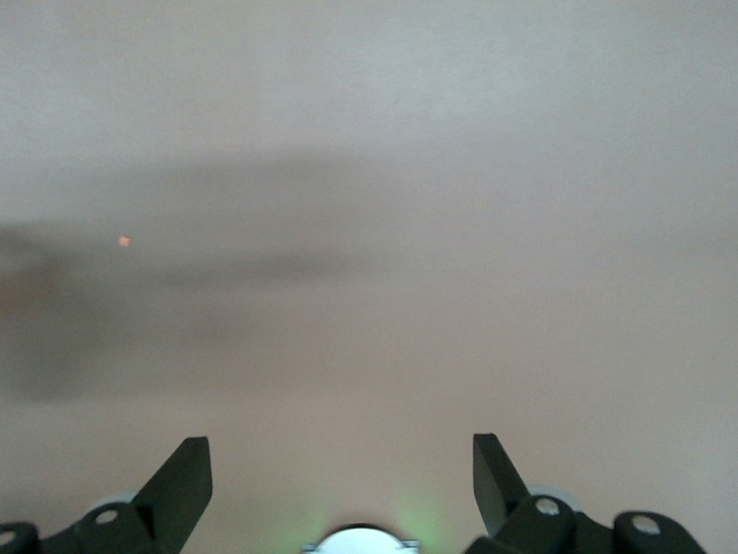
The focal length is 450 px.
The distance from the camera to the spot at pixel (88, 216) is 20.8 inches.
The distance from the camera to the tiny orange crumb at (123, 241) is 21.3 inches.
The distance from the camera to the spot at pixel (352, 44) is 18.6 inches.
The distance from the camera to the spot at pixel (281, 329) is 22.8 inches.
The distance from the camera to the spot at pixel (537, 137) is 19.9 inches.
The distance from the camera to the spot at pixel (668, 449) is 25.6 inches.
